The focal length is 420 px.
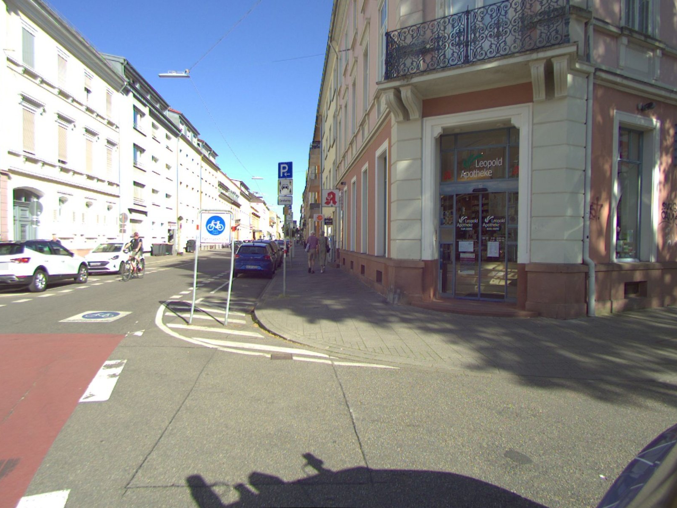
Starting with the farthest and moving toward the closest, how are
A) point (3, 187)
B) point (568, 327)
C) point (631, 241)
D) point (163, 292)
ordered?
point (3, 187), point (163, 292), point (631, 241), point (568, 327)

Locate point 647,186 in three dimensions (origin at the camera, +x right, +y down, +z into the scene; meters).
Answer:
(6.32, -1.34, 9.04)

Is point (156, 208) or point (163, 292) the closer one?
point (163, 292)

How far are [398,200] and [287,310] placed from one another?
3.20 meters

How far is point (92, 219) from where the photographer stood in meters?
25.1

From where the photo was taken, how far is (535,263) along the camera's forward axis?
7704 mm

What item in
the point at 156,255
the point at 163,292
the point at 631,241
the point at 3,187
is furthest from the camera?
the point at 156,255

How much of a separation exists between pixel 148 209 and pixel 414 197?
30036 mm

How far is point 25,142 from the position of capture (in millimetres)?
18508

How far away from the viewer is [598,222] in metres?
7.94

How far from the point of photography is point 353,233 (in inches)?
663

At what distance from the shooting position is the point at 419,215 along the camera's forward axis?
28.7 feet

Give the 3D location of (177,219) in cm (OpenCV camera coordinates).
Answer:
(-1664, -340, 4233)

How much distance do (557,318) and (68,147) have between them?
80.8 ft

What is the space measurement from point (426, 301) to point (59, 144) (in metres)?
21.9

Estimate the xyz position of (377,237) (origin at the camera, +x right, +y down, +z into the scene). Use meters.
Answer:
(1.05, -0.43, 11.69)

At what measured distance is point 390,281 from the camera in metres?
9.58

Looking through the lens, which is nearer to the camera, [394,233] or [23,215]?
[394,233]

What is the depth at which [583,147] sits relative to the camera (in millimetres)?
7598

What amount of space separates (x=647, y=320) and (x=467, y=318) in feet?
10.0

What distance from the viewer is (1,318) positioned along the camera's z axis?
7706 millimetres

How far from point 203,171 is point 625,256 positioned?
53.3 m
